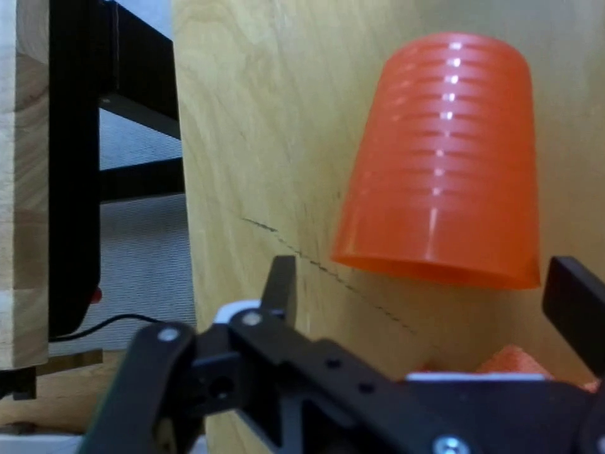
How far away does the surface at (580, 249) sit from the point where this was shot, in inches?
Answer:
Approximately 7.2 in.
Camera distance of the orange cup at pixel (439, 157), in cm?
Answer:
About 14.4 cm from the camera.
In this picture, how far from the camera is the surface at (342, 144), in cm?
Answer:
22.9 cm from the camera.
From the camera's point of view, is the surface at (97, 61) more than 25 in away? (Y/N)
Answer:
N
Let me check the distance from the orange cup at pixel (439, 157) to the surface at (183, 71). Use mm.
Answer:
Just about 181 mm.
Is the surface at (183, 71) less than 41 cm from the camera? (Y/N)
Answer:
Y
